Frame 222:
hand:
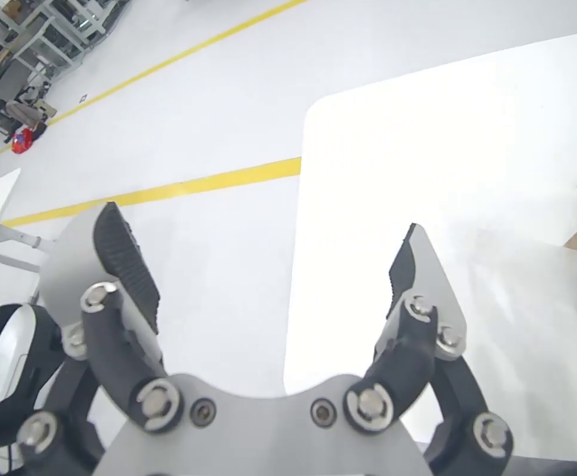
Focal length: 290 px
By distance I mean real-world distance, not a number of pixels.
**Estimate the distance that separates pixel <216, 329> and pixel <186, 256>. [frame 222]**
0.42 m

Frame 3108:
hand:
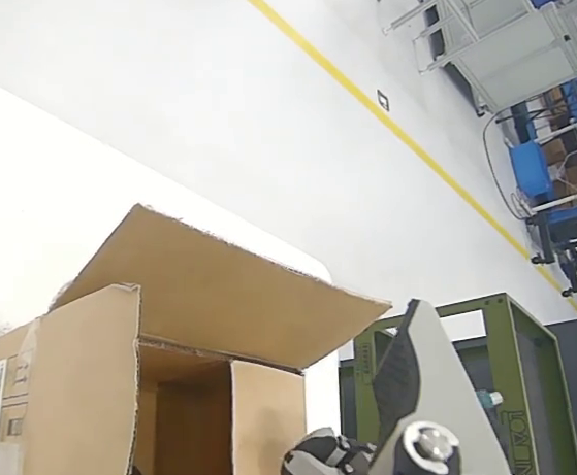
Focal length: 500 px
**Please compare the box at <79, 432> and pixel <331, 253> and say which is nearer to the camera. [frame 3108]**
The box at <79, 432>

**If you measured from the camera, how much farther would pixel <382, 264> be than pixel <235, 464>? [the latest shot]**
2.23 m

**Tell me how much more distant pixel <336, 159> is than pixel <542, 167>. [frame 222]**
0.14 m

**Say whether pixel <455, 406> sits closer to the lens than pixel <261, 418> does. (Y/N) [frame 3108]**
Y

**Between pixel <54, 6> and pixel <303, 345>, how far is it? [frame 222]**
5.47 m

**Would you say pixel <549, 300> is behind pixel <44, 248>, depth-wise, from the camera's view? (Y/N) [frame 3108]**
Y

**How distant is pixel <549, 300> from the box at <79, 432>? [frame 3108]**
5.48 m

